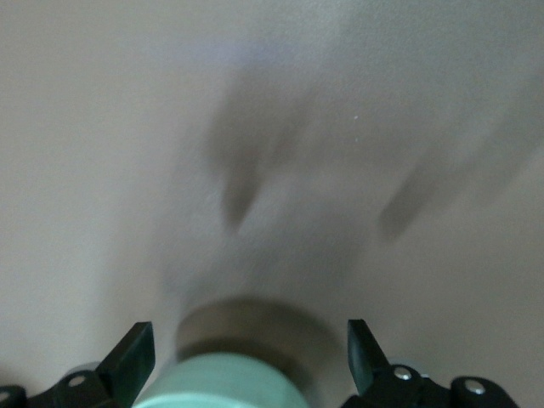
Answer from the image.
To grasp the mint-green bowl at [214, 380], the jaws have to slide left.
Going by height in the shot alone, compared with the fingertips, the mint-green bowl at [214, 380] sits lower.
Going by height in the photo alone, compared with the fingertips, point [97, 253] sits higher.
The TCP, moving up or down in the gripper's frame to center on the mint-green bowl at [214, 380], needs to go 0.048 metres down.
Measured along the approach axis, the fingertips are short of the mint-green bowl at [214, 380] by 0.026 metres.
